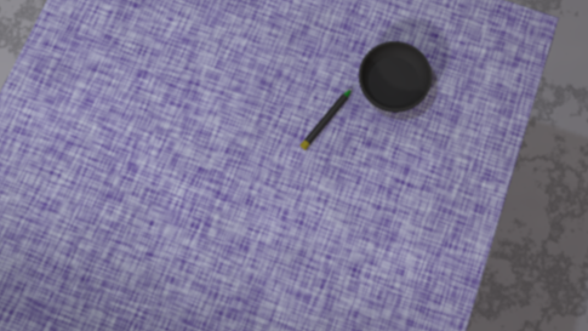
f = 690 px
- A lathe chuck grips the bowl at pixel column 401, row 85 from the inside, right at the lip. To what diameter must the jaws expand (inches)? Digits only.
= 3
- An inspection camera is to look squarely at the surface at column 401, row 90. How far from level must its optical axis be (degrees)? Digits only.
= 90
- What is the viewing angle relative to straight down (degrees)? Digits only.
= 11
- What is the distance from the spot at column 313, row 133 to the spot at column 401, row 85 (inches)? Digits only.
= 5
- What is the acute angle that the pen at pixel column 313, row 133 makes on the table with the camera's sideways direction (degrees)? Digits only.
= 51
